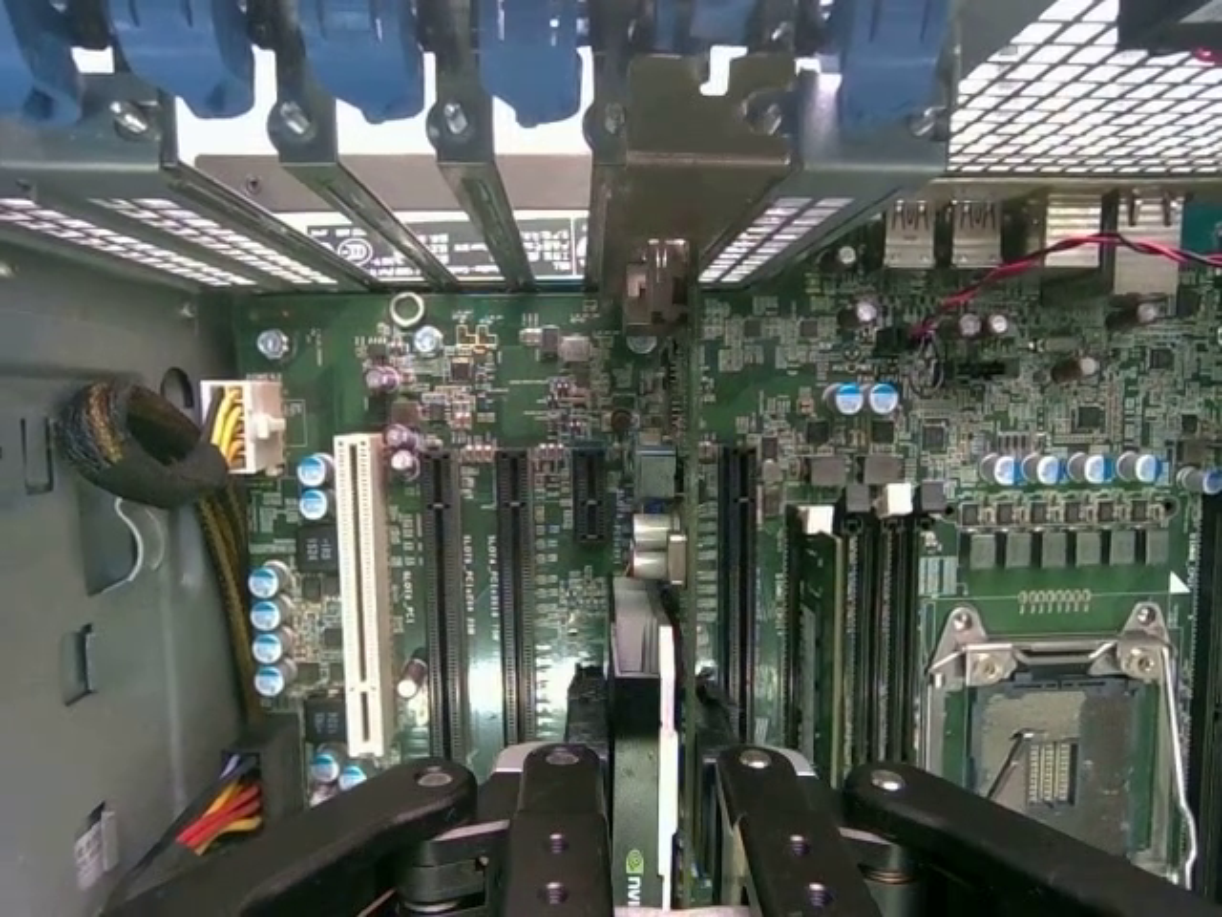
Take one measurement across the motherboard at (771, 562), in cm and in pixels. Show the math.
Physical span ≈ 27.6 cm
Edge pixels: (253, 552), (1202, 572)
Span in the image = sqrt((1202 - 253)^2 + (572 - 552)^2) = 949 px
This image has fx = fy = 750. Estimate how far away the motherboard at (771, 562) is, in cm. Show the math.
Distance = focal length * physical span / span in the image = 750 * 27.6 / 949 = 21.8 cm
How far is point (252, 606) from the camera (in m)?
0.207
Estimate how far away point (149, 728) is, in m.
0.173
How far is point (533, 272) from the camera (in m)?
0.185
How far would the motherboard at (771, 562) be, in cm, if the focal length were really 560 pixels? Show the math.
Distance = focal length * physical span / span in the image = 560 * 27.6 / 949 = 16.3 cm
